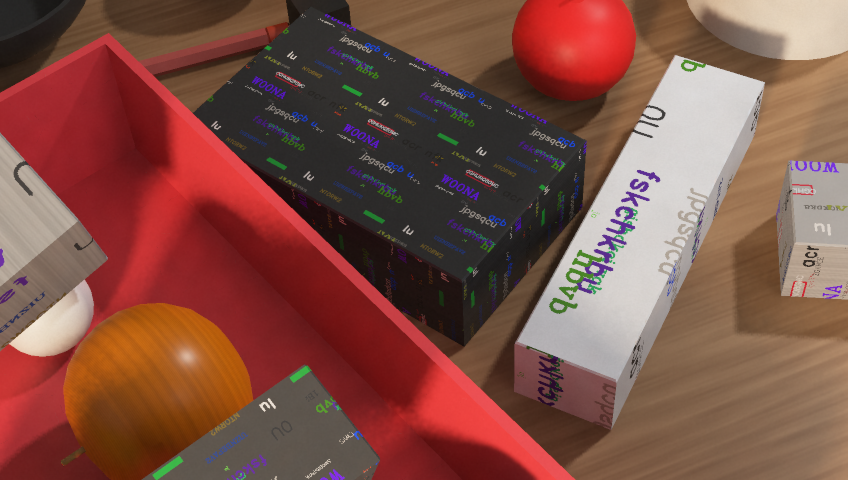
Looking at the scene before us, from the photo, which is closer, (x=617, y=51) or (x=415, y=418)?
(x=415, y=418)

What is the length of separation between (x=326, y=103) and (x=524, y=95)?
11.8 centimetres

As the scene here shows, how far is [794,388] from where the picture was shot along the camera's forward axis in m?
0.63

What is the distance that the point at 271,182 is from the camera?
0.66 m

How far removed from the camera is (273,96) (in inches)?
26.89

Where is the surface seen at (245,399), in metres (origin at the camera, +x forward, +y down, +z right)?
(0.577, 0.063, -0.071)

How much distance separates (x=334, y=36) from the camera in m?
0.71

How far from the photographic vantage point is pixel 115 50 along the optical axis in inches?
26.36

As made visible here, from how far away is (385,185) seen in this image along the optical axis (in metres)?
0.65

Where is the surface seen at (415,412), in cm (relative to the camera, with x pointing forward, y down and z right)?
(60.5, 7.2, -0.4)

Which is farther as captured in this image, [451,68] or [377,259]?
[451,68]

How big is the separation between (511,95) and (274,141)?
142 mm

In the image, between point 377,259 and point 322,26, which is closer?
point 377,259

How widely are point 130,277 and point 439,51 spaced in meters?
0.21

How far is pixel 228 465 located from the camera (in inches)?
17.81

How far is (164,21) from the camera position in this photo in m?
0.79

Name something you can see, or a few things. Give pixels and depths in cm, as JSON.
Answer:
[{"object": "box", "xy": [637, 243], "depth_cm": 63.2}]

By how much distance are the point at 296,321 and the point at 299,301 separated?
1.3 centimetres
